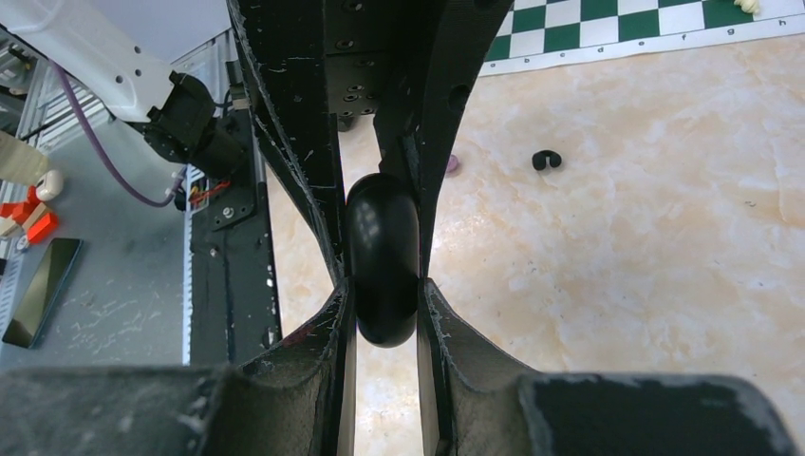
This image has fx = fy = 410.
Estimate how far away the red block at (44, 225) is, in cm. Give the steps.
Actual size ≈ 5.7 cm
Edges: (29, 241), (55, 215)
Size in the image = sqrt((55 - 29)^2 + (241 - 215)^2) = 37 px
Distance from the camera = focal length * actual size / size in the image = 410 * 5.7 / 37 = 63.2 cm
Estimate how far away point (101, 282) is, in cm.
57.1
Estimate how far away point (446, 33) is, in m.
0.112
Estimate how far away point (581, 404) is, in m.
0.032
